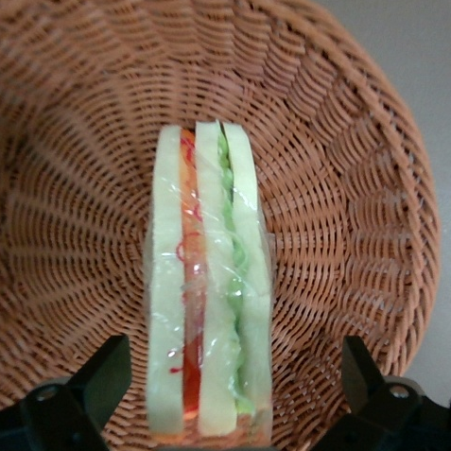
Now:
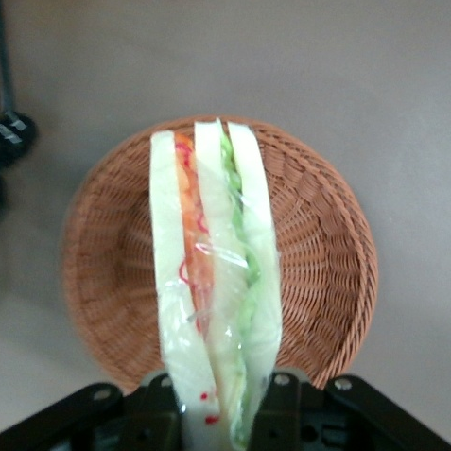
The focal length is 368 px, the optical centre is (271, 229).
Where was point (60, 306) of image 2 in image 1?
out of view
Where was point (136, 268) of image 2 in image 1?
[44, 227]
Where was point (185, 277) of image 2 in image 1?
moved
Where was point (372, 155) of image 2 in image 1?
[443, 150]
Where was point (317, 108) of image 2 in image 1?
[385, 59]
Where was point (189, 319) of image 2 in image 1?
moved
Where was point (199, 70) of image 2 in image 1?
out of view
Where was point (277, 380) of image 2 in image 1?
on the gripper
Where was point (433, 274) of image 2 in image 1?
out of view
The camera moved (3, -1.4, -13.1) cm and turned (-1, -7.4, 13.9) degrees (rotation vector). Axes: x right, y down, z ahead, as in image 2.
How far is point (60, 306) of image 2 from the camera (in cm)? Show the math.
Same point in image 1: out of view, so can't triangulate
Depth ≈ 41.0 cm
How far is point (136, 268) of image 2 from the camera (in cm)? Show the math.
Same point in image 1: (44, 227)
Lens distortion: small
Without the rotation = (44, 227) rotated by (1, 7.4, -13.9) degrees = (110, 266)
Parallax in x = 110 − 136 = -26 px
Pixels from centre = 110 − 271 = -161 px
Depth = (focal length × move right − pixels from centre × move ahead) / parallax = (368 × 3 − (-161) × (-13.1)) / (-26) = (1104 − 2109.1) / (-26) = -1005.1 / (-26) = 38.7 cm
